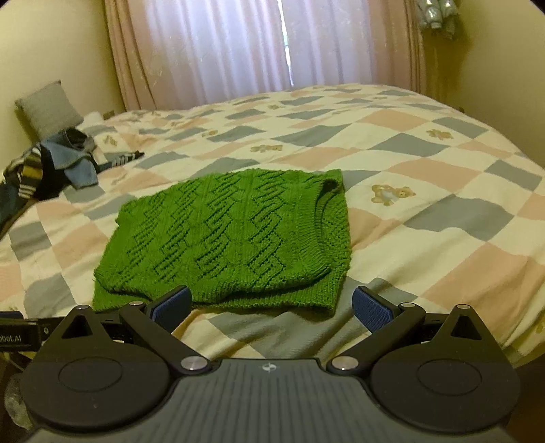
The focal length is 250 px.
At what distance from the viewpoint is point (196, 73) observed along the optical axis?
1.67m

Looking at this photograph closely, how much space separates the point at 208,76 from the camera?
5.536 ft

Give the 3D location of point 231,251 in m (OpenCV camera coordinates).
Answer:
(-0.050, 0.024, 0.302)

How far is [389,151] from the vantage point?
0.50m

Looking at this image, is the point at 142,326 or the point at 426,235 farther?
the point at 426,235

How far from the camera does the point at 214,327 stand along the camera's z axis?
25.1 cm

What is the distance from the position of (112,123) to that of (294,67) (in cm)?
136.6

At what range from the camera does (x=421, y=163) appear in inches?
17.06

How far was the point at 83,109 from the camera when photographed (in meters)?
1.31

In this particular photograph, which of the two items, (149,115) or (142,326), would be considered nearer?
(142,326)

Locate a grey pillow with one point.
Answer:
[48, 109]

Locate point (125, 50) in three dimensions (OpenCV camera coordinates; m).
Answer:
(-1.227, -1.503, 1.444)

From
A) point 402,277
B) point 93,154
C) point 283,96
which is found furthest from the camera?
point 283,96

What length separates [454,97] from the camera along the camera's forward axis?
1.54 metres

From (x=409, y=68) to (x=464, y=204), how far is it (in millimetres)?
1862

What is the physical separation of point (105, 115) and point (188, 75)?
757 mm

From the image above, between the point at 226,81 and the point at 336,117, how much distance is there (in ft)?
4.70

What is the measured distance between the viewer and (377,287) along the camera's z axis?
0.24 m
